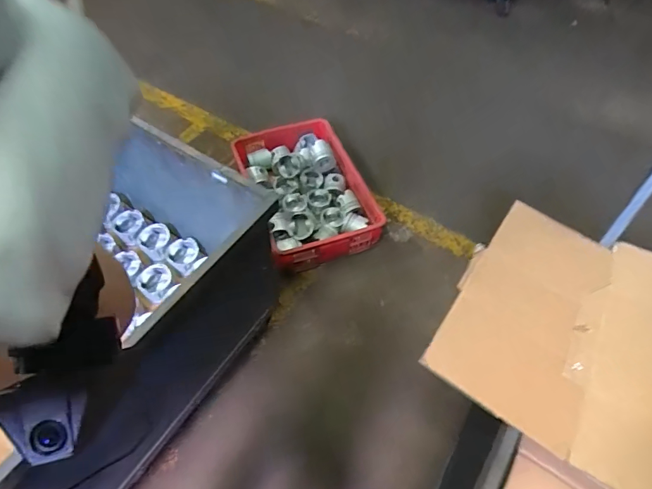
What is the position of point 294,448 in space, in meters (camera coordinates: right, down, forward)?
(-0.096, 0.622, 1.304)

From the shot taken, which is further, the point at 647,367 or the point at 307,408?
the point at 307,408

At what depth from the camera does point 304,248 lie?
1446 mm

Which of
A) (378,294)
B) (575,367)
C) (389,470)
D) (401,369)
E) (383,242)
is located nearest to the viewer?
(575,367)

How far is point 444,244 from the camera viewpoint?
1.605 meters

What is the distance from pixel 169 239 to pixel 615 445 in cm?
115.3

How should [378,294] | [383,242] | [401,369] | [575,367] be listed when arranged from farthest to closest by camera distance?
[383,242], [378,294], [401,369], [575,367]

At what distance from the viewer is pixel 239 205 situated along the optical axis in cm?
99.0

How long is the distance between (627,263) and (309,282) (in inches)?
36.50

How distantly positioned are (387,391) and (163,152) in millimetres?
926

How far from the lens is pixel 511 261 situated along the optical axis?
78.2 cm

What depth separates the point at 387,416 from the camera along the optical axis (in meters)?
1.268

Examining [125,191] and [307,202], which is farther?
[307,202]

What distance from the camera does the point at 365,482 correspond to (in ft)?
3.845

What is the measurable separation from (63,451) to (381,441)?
1.205 meters

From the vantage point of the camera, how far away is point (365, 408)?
130.5 centimetres

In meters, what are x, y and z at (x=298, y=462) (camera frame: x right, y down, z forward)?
(-0.083, 0.652, 1.279)

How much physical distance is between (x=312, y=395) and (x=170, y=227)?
0.681 metres

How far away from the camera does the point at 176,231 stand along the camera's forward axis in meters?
1.248

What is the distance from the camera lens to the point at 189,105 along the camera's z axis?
1843mm

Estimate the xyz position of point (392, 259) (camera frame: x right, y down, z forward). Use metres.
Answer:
(0.251, 0.056, 1.603)

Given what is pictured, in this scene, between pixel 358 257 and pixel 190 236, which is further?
pixel 358 257

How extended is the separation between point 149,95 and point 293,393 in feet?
4.674
